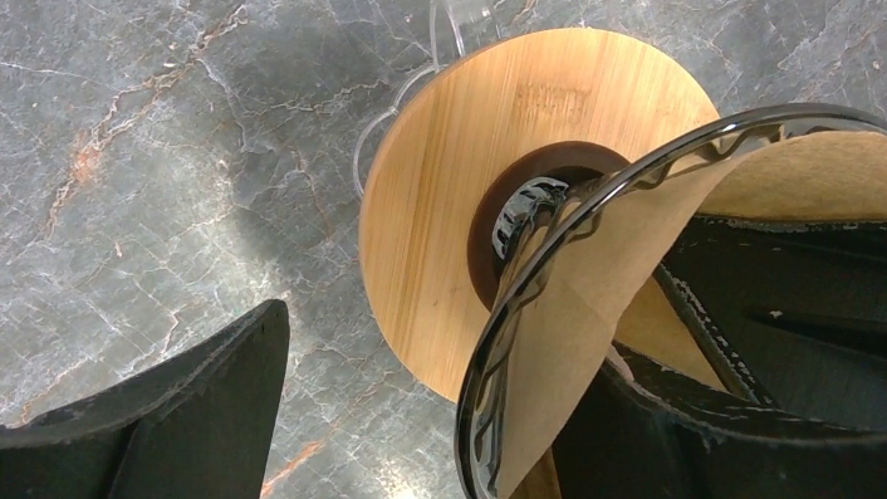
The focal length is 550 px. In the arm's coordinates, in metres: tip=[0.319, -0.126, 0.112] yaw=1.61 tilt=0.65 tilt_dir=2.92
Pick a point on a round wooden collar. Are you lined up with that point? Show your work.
Round wooden collar: pixel (446, 192)
Spot straight below the gripper: (404, 303)
Gap right in the image ≈ 0.012 m
Gap up in the image ≈ 0.031 m
Image right, in the arm's axes = (cos(yaw), sin(yaw)) = (cos(1.61), sin(1.61)) = (-0.039, 0.999)
Image up, in the arm's axes = (-sin(yaw), cos(yaw)) = (-0.999, -0.039)
Move = gap right × image right + gap up × image up = 0.012 × (-0.039, 0.999) + 0.031 × (-0.999, -0.039) = (-0.031, 0.011) m
Target = tip + move = (0.319, -0.126) + (-0.031, 0.011) = (0.288, -0.115) m
Length of the move = √((-0.031)² + 0.011²) = 0.033 m
Lined up (within 0.02 m)? 0.033 ≥ 0.02, so no
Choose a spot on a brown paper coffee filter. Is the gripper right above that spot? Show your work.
Brown paper coffee filter: pixel (578, 304)
Spot straight below the gripper: (404, 303)
Gap right in the image ≈ 0.017 m
Gap up in the image ≈ 0.023 m
Image right, in the arm's axes = (cos(yaw), sin(yaw)) = (cos(1.61), sin(1.61)) = (-0.039, 0.999)
Image up, in the arm's axes = (-sin(yaw), cos(yaw)) = (-0.999, -0.039)
Move = gap right × image right + gap up × image up = 0.017 × (-0.039, 0.999) + 0.023 × (-0.999, -0.039) = (-0.024, 0.016) m
Target = tip + move = (0.319, -0.126) + (-0.024, 0.016) = (0.295, -0.110) m
Length of the move = √((-0.024)² + 0.016²) = 0.029 m
Lined up (within 0.02 m)? 0.029 ≥ 0.02, so no
